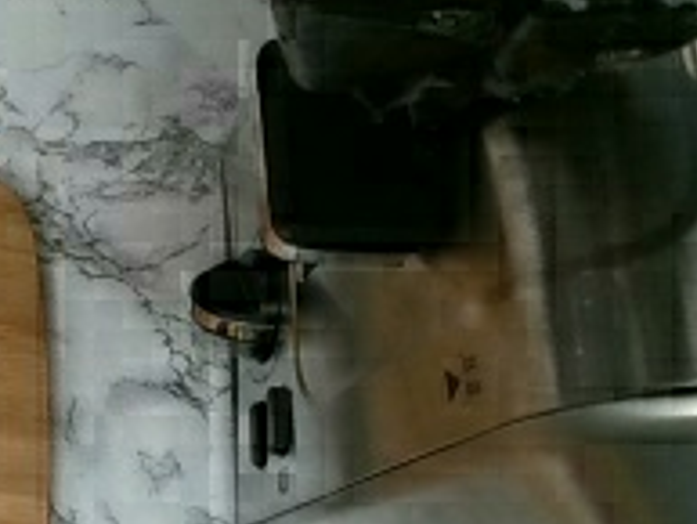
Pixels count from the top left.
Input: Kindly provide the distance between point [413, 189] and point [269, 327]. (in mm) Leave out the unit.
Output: 88
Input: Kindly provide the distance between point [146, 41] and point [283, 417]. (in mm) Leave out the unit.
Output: 151
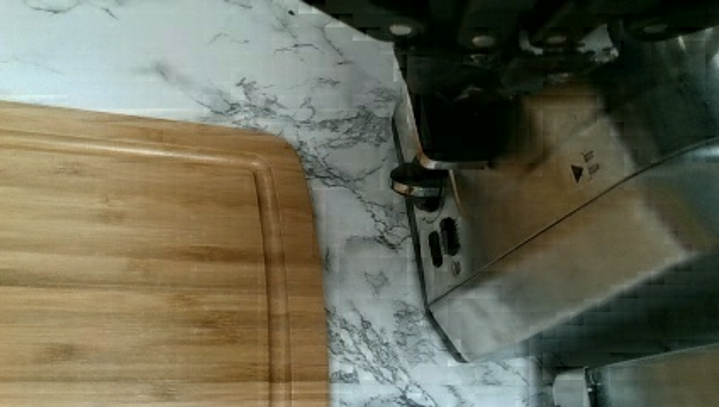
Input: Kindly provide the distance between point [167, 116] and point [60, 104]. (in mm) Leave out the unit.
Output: 52
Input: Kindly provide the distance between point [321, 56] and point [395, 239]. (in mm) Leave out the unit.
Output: 127
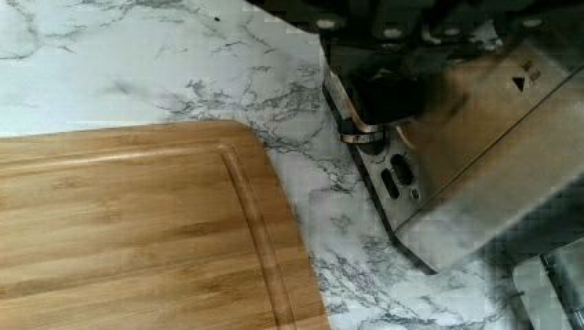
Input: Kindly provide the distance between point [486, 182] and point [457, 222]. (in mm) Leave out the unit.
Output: 31
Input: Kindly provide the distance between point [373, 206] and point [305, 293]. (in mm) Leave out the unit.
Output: 79
